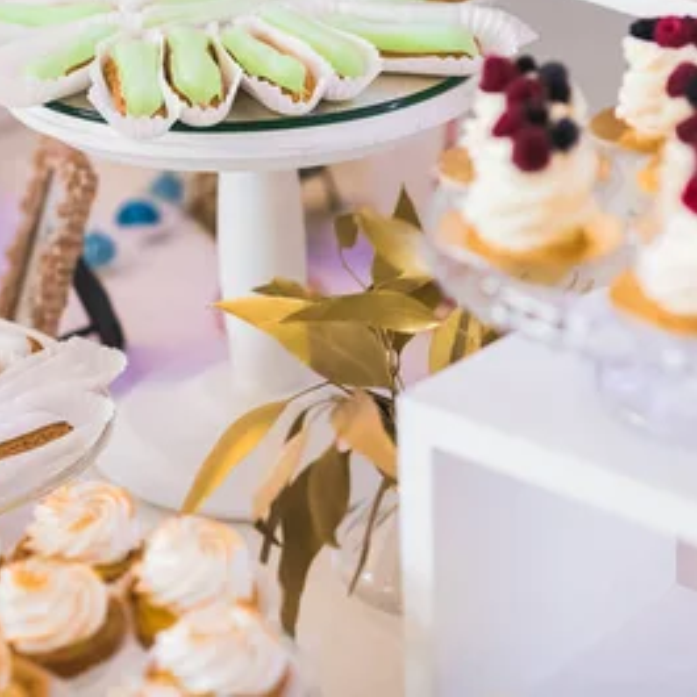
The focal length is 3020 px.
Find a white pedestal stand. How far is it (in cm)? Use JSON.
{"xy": [243, 266], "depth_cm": 190.9}
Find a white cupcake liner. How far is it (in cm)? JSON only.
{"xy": [17, 85], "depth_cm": 173.0}
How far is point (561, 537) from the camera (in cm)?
156.9
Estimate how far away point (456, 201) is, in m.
1.504
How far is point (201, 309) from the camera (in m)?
2.152
